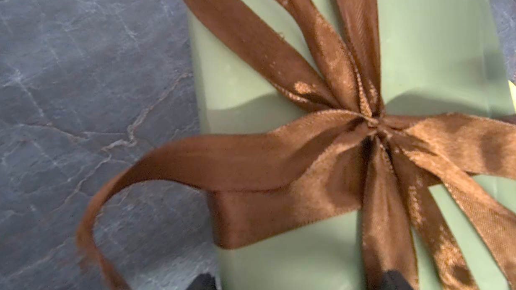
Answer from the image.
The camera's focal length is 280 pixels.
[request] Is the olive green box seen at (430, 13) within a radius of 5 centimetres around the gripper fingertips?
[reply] no
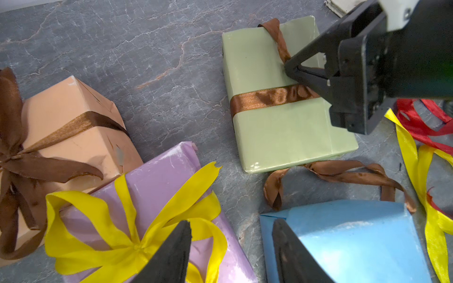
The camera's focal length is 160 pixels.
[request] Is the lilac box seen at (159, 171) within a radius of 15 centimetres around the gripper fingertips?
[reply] yes
